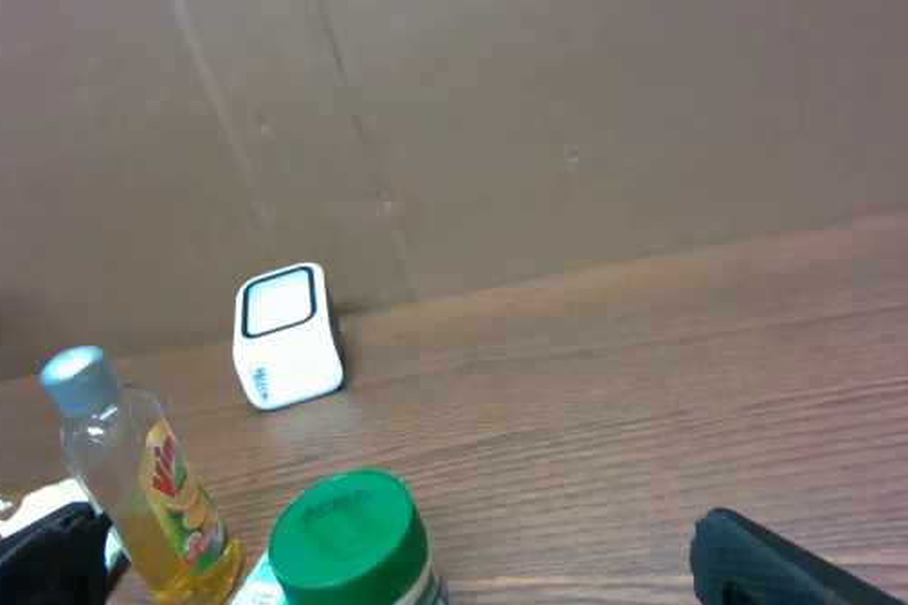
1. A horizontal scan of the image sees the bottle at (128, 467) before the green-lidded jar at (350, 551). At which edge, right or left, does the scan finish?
Right
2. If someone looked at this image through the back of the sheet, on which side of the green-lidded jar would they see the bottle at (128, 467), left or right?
Right
